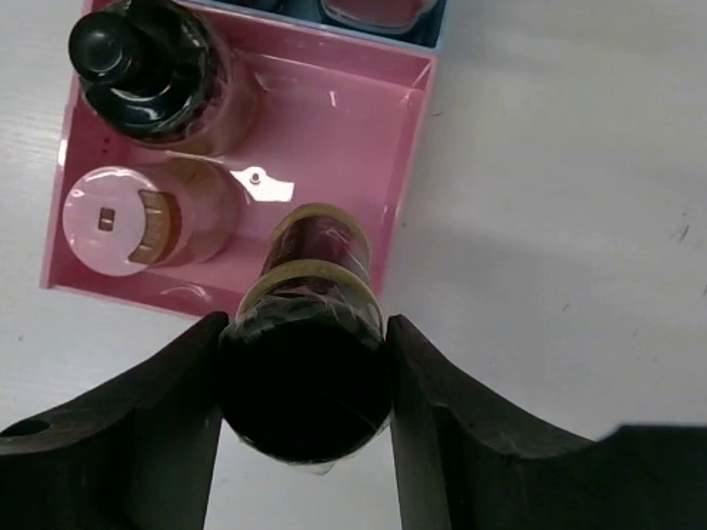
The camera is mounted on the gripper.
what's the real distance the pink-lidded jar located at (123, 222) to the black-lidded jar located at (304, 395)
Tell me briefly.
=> Looks like 145mm.
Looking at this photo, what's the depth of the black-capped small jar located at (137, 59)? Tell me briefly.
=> 195mm.
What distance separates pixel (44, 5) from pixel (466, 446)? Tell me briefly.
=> About 364mm.
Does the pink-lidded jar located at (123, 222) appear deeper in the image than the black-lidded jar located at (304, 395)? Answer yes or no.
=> Yes
